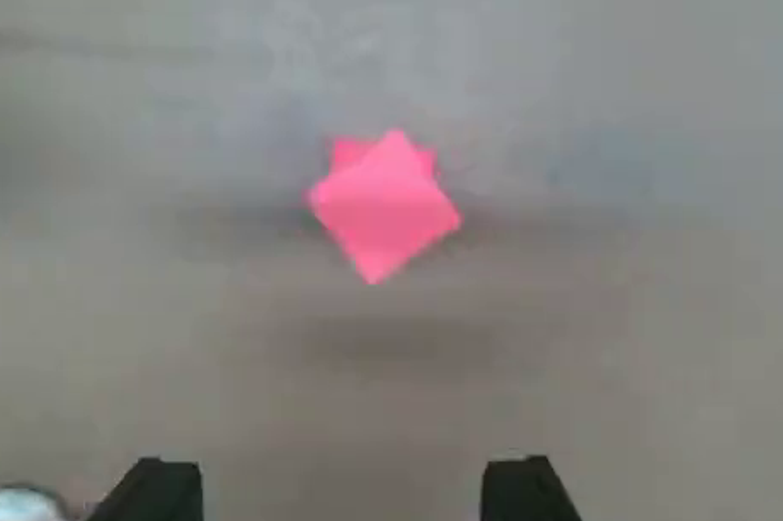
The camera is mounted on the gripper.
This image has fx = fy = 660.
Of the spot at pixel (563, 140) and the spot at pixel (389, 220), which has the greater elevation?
spot at pixel (389, 220)
